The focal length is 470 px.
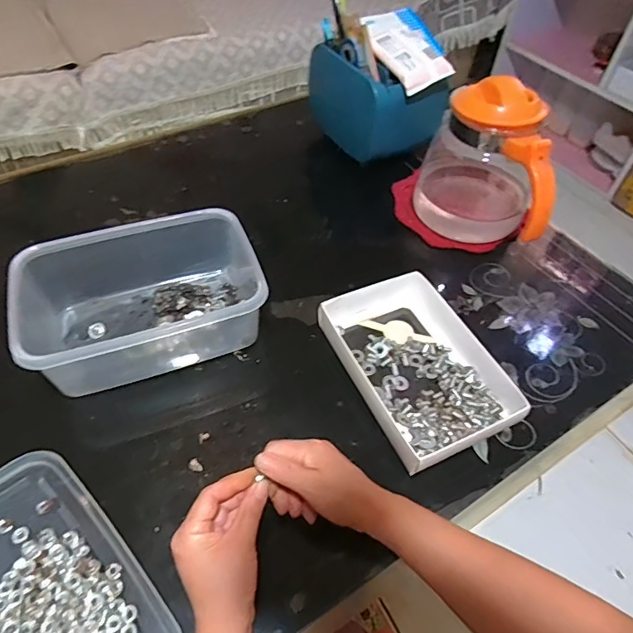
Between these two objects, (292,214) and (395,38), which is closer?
(395,38)

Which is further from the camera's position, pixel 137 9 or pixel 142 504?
pixel 137 9

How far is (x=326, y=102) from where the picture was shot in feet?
2.46

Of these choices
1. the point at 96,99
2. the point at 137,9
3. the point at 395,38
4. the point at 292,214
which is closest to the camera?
the point at 395,38

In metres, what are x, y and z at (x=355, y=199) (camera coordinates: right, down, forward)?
(0.071, -0.212, 0.856)

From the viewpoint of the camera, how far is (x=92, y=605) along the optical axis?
372 millimetres

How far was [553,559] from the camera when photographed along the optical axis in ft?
2.88

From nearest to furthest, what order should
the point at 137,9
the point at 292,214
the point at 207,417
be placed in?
the point at 207,417
the point at 292,214
the point at 137,9

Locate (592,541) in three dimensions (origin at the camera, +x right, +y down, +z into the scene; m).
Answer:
(0.503, 0.409, 0.860)

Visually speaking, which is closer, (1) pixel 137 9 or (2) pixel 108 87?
(2) pixel 108 87

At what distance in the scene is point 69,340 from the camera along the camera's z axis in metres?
0.53

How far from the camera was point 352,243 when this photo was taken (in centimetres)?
87.1

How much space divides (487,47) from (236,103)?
87.3 centimetres

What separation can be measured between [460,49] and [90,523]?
1620 millimetres

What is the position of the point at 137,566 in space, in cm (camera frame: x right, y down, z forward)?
(-15.0, 20.9, 39.6)

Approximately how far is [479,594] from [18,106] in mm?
1223

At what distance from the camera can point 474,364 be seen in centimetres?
52.6

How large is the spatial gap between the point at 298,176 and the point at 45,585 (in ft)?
2.31

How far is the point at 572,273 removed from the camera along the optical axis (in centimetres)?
64.1

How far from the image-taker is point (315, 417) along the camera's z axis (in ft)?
1.62

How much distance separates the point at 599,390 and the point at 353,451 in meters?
0.29

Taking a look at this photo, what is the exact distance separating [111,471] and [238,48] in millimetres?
1079

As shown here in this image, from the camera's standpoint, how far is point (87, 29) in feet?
3.93
